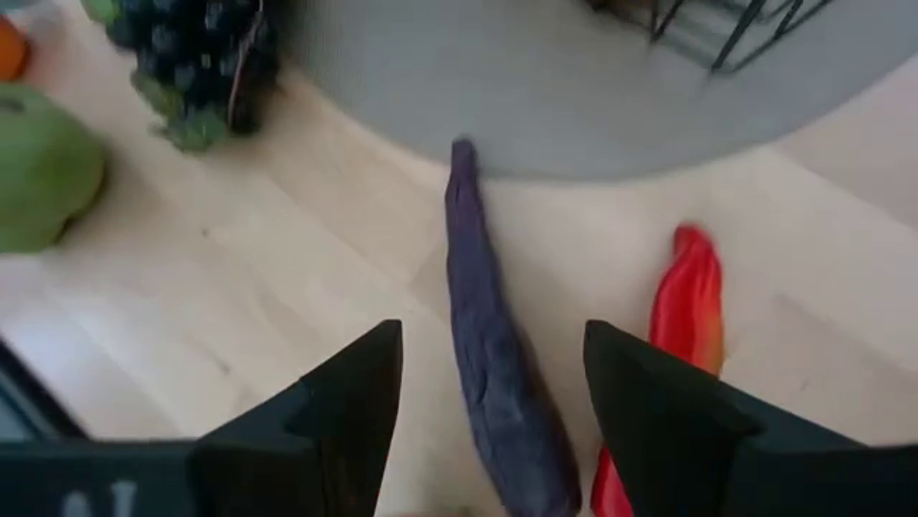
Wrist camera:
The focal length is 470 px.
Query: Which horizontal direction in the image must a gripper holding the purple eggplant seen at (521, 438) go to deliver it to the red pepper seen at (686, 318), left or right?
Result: Right
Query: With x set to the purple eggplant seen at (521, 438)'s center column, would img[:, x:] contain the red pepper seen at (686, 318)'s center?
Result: Yes
